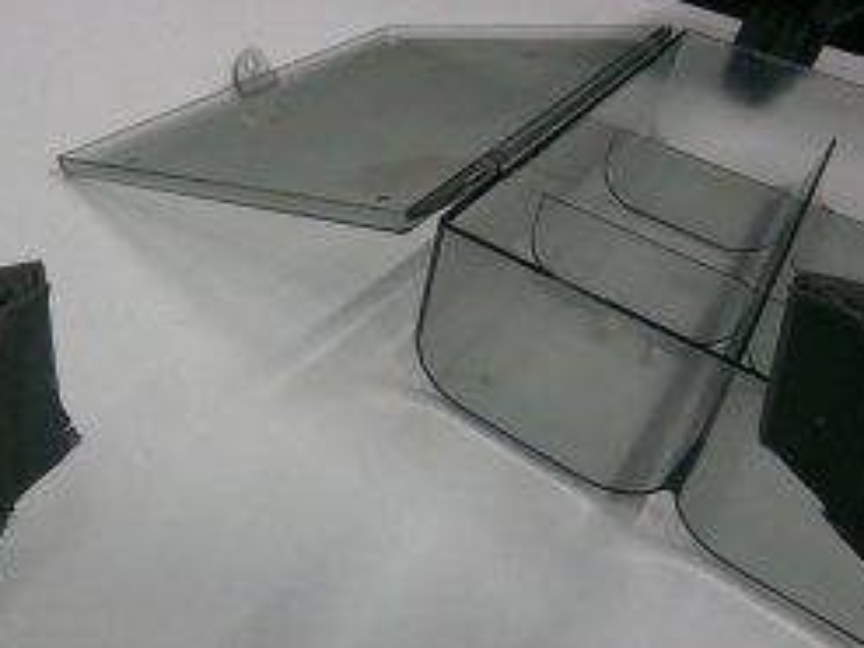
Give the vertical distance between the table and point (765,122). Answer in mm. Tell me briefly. Its height is 23 millimeters.
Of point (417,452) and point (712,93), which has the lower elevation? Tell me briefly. Point (417,452) is lower.
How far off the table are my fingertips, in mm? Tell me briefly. The drop is 53 millimeters.
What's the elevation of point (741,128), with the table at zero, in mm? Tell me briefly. It's 18 millimeters up.
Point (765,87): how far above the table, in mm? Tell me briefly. It's 34 millimeters up.
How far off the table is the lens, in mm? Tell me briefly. It's 126 millimeters up.
